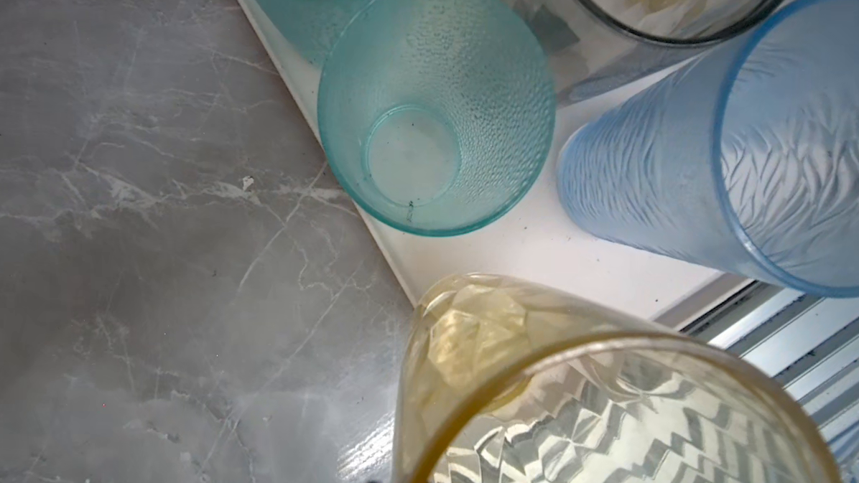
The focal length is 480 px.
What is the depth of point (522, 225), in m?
0.277
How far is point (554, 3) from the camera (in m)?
0.147
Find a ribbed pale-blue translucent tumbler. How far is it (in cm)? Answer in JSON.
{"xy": [793, 165], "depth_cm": 20.0}
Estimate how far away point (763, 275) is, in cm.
14.4
